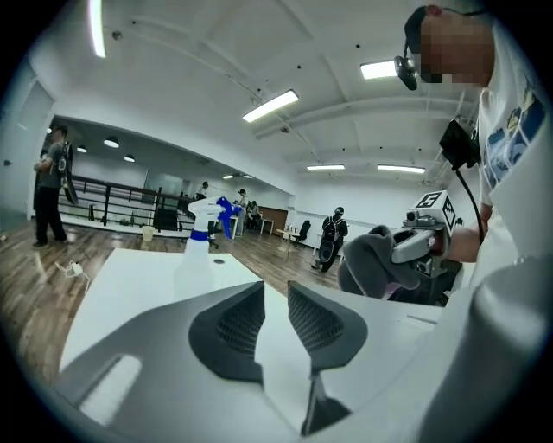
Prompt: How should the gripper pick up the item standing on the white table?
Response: Close the jaws gently around its narrow neck or body and keep it upright as you lift.

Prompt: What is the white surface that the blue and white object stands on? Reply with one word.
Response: Table

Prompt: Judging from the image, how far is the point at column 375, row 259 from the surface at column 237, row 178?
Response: Approximately 19.4ft

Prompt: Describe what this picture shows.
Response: A wide-angle view over black gripper jaws shows a white table with a blue and white spray bottle, a person close by on the right holding a device, and several other people in a large room with a wooden floor.

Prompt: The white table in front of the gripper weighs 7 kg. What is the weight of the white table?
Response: The white table weighs 7 kg.

